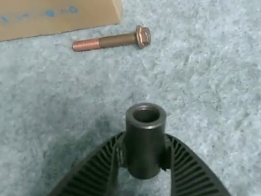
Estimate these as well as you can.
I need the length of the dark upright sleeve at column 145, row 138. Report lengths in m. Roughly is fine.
0.04 metres
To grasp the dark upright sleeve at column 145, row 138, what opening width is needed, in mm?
22 millimetres
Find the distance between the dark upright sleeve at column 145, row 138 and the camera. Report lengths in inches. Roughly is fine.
4 inches
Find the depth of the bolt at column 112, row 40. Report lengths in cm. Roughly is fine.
21 centimetres
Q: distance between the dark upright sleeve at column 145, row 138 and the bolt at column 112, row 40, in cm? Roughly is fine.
13 centimetres
